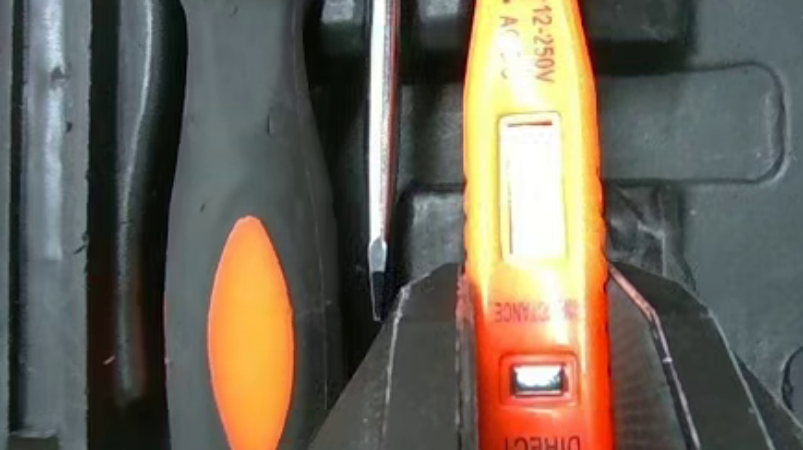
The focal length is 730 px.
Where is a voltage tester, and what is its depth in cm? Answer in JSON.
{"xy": [530, 104], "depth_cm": 9.6}
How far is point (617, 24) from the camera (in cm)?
10.3
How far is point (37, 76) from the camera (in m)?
0.104
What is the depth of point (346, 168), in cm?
11.2
